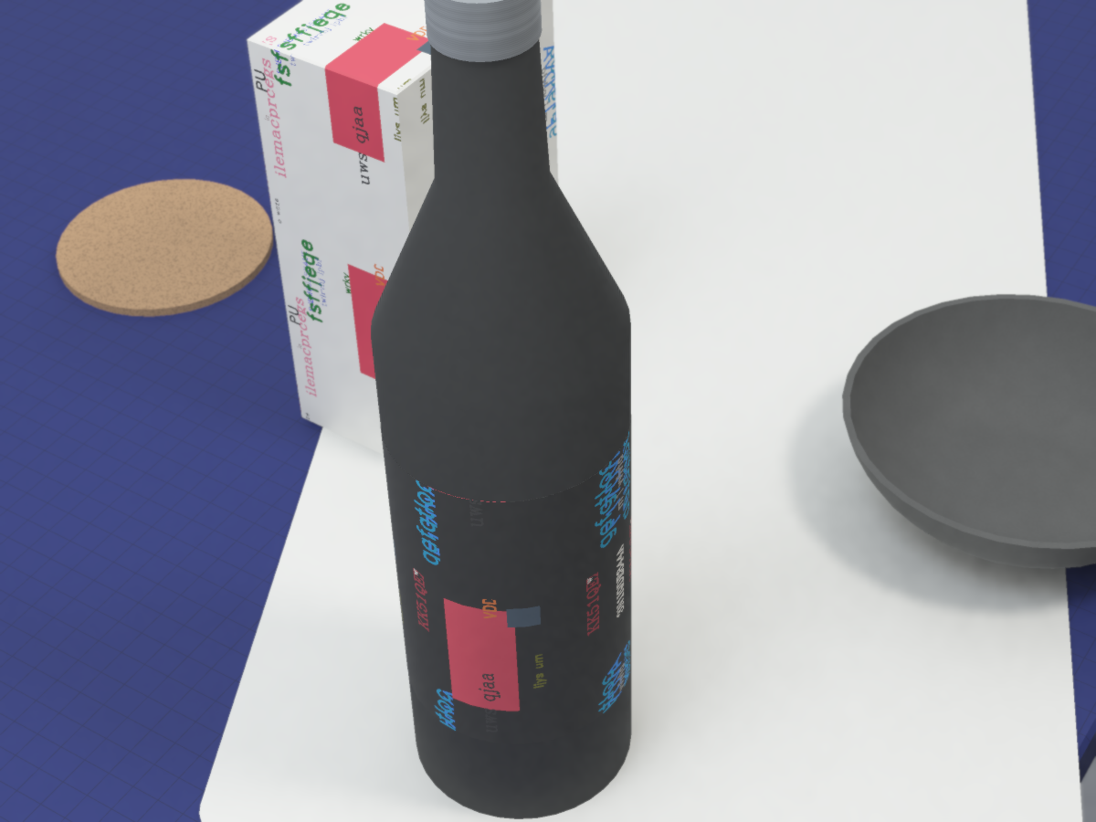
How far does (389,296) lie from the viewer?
0.584 metres

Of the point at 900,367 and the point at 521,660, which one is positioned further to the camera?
the point at 900,367

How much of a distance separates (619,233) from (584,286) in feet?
1.209

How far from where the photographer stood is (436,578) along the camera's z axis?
2.052 ft

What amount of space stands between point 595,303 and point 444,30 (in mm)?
96

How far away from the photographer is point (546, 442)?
0.581 m

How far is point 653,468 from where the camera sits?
0.820 metres

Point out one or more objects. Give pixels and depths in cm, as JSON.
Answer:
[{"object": "bottle", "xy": [507, 444], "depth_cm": 57.9}]

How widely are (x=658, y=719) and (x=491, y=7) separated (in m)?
0.303

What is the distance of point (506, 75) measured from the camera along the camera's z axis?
526 mm

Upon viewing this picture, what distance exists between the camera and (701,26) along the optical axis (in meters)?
1.068

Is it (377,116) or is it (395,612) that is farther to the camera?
(395,612)

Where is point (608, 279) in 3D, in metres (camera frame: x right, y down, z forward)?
(0.017, -0.038, 0.588)

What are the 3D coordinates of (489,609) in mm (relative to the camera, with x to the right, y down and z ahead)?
(-18, 61, 625)

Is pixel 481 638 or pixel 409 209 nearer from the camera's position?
pixel 481 638

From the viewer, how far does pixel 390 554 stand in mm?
788

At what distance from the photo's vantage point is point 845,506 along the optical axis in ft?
2.628

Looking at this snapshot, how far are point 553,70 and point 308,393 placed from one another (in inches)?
6.56
